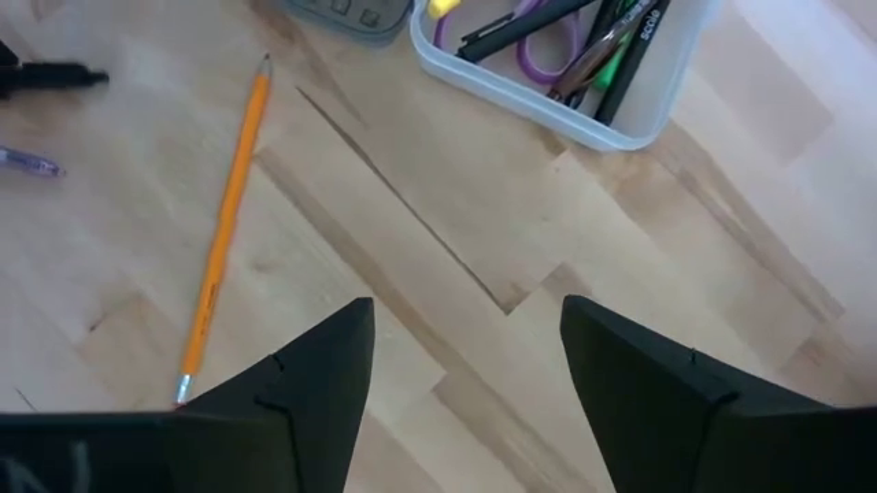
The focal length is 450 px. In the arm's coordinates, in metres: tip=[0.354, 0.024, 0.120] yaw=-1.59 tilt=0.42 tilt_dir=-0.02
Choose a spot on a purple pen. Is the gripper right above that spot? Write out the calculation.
Purple pen: at (22, 162)
Where the gripper would land: (456, 296)
Error right in the image ≈ -0.227 m
Error up in the image ≈ 0.070 m
Image right, in the arm's axes = (cos(yaw), sin(yaw)) = (cos(-1.59), sin(-1.59)) = (-0.019, -1.000)
Image up, in the arm's axes = (-sin(yaw), cos(yaw)) = (1.000, -0.019)
Move = error right × image right + error up × image up = -0.227 × (-0.019, -1.000) + 0.070 × (1.000, -0.019) = (0.074, 0.226) m
New position = tip + move = (0.354, 0.024) + (0.074, 0.226) = (0.428, 0.250) m
Length of the move = √(0.074² + 0.226²) = 0.238 m
Lined up (within 0.02 m)? 0.238 ≥ 0.02, so no
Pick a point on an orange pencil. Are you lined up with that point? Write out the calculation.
Orange pencil: at (199, 330)
Where the gripper would land: (456, 296)
Error right in the image ≈ -0.135 m
Error up in the image ≈ -0.018 m
Image right, in the arm's axes = (cos(yaw), sin(yaw)) = (cos(-1.59), sin(-1.59)) = (-0.019, -1.000)
Image up, in the arm's axes = (-sin(yaw), cos(yaw)) = (1.000, -0.019)
Move = error right × image right + error up × image up = -0.135 × (-0.019, -1.000) + (-0.018) × (1.000, -0.019) = (-0.015, 0.135) m
New position = tip + move = (0.354, 0.024) + (-0.015, 0.135) = (0.339, 0.159) m
Length of the move = √((-0.015)² + 0.135²) = 0.136 m
Lined up (within 0.02 m)? 0.136 ≥ 0.02, so no
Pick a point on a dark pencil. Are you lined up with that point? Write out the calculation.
Dark pencil: at (644, 34)
Where the gripper would land: (456, 296)
Error right in the image ≈ 0.103 m
Error up in the image ≈ 0.144 m
Image right, in the arm's axes = (cos(yaw), sin(yaw)) = (cos(-1.59), sin(-1.59)) = (-0.019, -1.000)
Image up, in the arm's axes = (-sin(yaw), cos(yaw)) = (1.000, -0.019)
Move = error right × image right + error up × image up = 0.103 × (-0.019, -1.000) + 0.144 × (1.000, -0.019) = (0.142, -0.106) m
New position = tip + move = (0.354, 0.024) + (0.142, -0.106) = (0.496, -0.082) m
Length of the move = √(0.142² + (-0.106)²) = 0.177 m
Lined up (within 0.02 m)? 0.177 ≥ 0.02, so no
